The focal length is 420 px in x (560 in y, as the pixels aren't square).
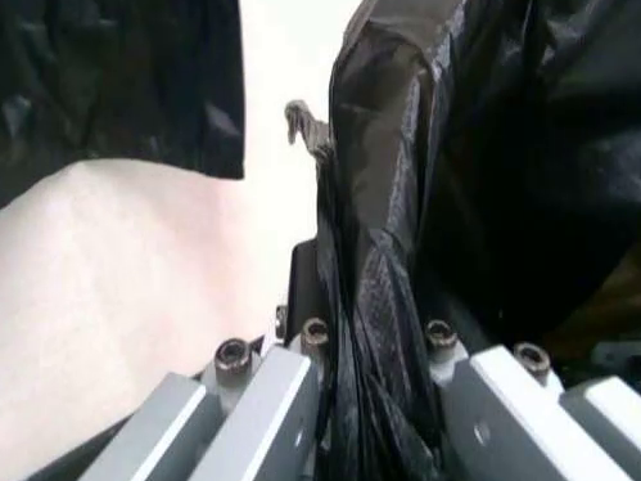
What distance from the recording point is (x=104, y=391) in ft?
1.570

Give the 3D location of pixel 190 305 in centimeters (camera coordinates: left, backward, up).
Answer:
(16.2, -51.6, -6.1)

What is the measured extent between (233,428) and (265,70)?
432 millimetres

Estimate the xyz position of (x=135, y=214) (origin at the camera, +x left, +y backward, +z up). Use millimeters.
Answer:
(194, -430, 20)

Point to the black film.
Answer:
(473, 115)

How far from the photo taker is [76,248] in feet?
1.323

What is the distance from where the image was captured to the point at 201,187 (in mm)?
467

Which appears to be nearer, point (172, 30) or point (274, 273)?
point (172, 30)

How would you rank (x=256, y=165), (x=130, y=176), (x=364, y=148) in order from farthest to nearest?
(x=256, y=165) → (x=130, y=176) → (x=364, y=148)

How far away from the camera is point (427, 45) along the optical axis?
0.108 m

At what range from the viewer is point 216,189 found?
48.2 cm

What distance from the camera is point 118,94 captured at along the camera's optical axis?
35.7 centimetres

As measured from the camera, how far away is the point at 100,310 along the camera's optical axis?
0.442 metres

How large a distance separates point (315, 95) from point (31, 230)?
32.4cm

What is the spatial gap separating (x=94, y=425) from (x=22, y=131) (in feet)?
0.920

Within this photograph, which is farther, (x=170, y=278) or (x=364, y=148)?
(x=170, y=278)

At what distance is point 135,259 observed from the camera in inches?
17.62

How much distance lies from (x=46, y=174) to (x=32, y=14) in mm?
99
